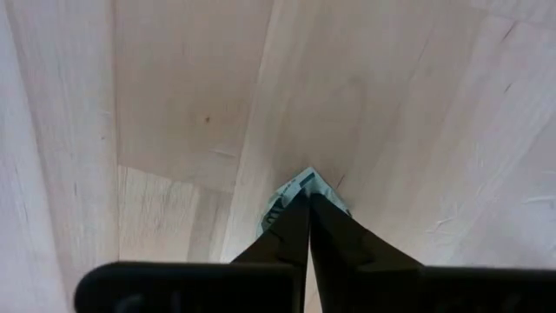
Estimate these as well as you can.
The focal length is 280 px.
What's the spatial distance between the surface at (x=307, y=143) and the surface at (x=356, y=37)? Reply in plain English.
The estimated distance from the surface at (x=356, y=37) to the surface at (x=307, y=143) is 0.034m.
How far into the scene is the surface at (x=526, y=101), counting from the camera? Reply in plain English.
The surface at (x=526, y=101) has a depth from the camera of 0.081m.
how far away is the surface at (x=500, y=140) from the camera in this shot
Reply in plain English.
The distance between the camera and the surface at (x=500, y=140) comes out to 0.086m.
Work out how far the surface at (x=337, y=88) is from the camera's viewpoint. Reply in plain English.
The distance between the camera and the surface at (x=337, y=88) comes out to 0.083m.
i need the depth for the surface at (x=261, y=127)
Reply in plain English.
From the look of it, the surface at (x=261, y=127) is 0.090m from the camera.
